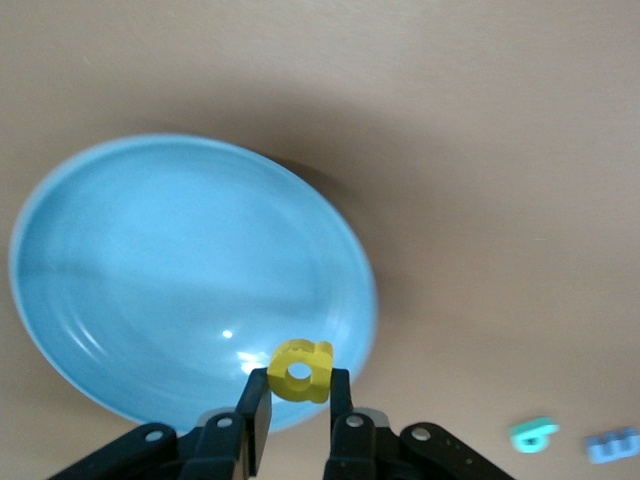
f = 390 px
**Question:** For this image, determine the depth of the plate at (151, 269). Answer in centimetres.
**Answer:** 22.8

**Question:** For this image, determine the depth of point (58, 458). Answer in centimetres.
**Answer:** 30.6

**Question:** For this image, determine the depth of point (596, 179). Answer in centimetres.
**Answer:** 21.3

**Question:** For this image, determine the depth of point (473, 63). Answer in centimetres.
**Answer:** 18.7

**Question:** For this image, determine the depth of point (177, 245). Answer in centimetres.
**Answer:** 22.1

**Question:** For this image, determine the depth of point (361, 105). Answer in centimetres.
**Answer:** 19.5

